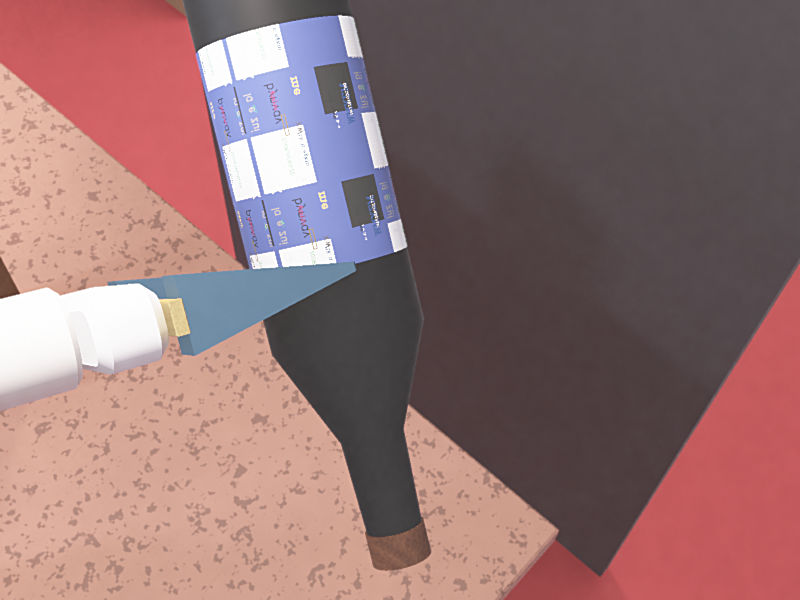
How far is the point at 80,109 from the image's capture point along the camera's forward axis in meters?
2.046

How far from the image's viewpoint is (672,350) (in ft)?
3.564

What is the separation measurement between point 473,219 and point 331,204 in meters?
0.713

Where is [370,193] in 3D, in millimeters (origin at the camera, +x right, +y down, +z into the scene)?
(-13, -49, 500)

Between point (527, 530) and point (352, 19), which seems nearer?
point (352, 19)

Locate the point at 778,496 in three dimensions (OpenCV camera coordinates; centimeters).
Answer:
(58.4, 30.3, 169.1)

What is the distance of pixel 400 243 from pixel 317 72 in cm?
8.8

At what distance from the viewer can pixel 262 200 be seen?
49.4 centimetres

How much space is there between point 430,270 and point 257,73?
0.873 meters

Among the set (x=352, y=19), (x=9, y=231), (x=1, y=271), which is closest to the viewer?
(x=352, y=19)

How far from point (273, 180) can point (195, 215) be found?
4.840ft

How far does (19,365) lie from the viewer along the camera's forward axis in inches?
17.33

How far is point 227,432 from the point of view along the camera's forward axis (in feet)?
2.831

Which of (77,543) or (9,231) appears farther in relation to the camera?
(9,231)

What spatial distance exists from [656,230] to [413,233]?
39.9cm

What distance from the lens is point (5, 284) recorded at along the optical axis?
0.820 meters

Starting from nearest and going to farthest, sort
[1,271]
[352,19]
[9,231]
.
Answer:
[352,19]
[1,271]
[9,231]

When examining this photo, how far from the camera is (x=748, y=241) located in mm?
901

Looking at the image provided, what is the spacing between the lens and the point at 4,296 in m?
0.824

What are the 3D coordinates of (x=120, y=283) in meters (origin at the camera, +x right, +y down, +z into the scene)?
(-0.132, -0.008, 0.520)

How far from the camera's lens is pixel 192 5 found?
1.623 ft

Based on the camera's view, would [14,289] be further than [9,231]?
No

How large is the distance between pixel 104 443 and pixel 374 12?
19.27 inches
